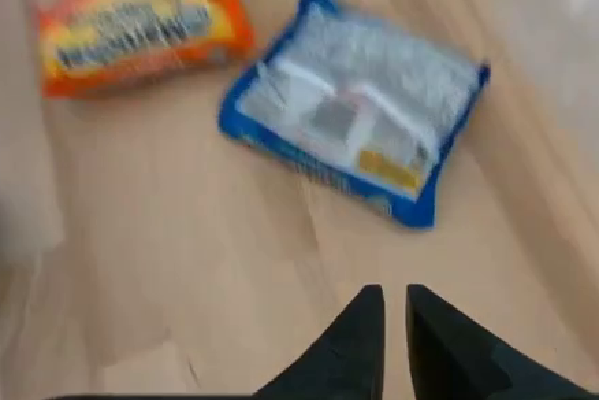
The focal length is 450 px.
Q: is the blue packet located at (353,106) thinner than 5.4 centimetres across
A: nope
